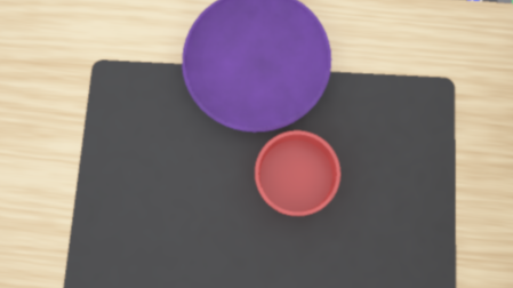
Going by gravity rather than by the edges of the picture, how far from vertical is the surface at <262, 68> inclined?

roughly 90 degrees

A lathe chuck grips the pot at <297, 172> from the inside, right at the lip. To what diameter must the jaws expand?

roughly 3.9 in

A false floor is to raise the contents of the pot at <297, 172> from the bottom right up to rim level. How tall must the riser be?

roughly 1.5 in

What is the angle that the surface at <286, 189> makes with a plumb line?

roughly 90 degrees

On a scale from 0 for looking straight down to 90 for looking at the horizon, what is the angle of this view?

roughly 10 degrees

